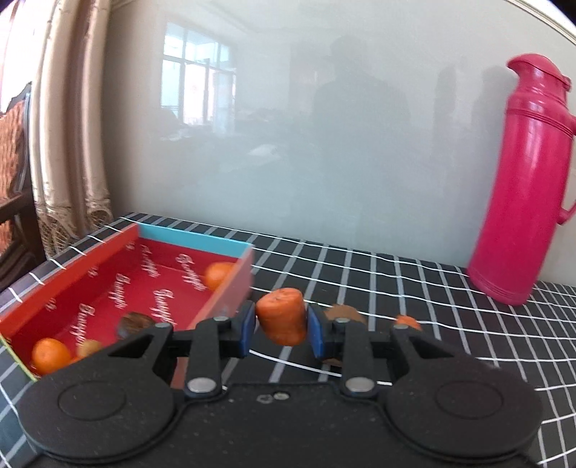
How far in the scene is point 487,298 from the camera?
32.0 cm

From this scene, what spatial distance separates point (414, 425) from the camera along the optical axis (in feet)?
0.130

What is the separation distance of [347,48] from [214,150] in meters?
0.312

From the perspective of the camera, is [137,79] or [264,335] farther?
[137,79]

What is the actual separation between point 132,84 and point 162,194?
283 millimetres

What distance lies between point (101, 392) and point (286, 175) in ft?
1.490

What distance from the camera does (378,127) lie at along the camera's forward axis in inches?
15.38

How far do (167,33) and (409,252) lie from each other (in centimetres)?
67.2

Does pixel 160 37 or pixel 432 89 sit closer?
pixel 432 89

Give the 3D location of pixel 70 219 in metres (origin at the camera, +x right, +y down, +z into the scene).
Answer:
(-0.507, -0.060, 0.490)

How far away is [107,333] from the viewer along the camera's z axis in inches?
8.83

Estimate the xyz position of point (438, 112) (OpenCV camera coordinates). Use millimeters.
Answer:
(258, -219, 348)

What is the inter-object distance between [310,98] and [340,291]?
1.031 feet

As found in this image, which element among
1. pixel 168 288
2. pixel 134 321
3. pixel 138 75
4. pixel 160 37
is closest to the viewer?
pixel 134 321

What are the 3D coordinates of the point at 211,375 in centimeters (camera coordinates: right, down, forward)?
(-1.8, 3.3, 6.0)

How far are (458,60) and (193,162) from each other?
54.0cm

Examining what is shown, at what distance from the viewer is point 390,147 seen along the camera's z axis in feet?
1.307

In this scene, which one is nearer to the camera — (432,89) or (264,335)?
(264,335)

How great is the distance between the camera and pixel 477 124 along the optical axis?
331 millimetres

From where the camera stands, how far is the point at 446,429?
0.119 ft

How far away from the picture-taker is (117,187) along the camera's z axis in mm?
588

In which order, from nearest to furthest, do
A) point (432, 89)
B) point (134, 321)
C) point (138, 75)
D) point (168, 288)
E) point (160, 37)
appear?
point (134, 321) < point (168, 288) < point (432, 89) < point (160, 37) < point (138, 75)

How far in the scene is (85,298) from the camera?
0.807 ft
